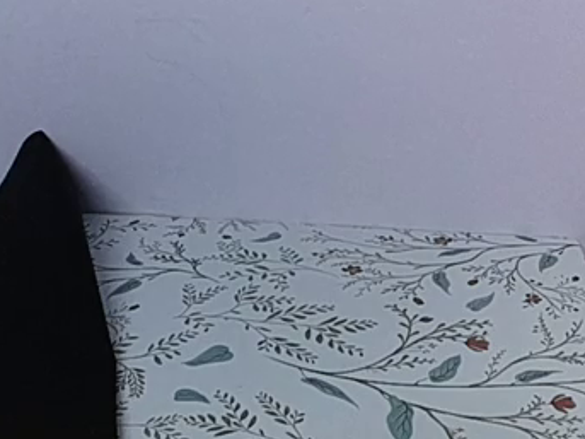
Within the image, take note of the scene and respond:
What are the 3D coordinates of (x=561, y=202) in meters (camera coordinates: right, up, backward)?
(0.239, 0.016, -0.479)

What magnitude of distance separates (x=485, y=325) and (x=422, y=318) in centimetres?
4.4

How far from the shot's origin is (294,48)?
1.555 feet

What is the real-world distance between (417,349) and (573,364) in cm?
10.3

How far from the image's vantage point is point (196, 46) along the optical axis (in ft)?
1.608

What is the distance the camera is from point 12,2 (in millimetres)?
506

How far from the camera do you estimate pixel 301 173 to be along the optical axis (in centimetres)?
52.1

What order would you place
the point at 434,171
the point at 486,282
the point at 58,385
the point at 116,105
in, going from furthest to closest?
the point at 116,105
the point at 434,171
the point at 486,282
the point at 58,385

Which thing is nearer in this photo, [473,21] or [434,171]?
[473,21]

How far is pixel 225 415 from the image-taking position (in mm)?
314

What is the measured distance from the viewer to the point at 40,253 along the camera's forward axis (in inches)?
17.74

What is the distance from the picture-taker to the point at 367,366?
348 mm

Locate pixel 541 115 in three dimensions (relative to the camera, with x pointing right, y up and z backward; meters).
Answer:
(0.208, 0.088, -0.452)

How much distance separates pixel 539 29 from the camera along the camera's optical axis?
42.2cm

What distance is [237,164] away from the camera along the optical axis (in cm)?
53.0

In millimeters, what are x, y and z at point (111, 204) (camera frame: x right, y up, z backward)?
(-185, 16, -578)

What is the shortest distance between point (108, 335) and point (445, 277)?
25.4cm

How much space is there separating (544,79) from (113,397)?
400 millimetres

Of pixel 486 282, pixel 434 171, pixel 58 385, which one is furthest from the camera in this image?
pixel 434 171

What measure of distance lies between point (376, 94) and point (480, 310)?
0.647 ft

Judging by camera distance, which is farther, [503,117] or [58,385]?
[503,117]

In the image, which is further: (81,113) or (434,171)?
(81,113)

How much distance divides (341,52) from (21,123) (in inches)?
13.37
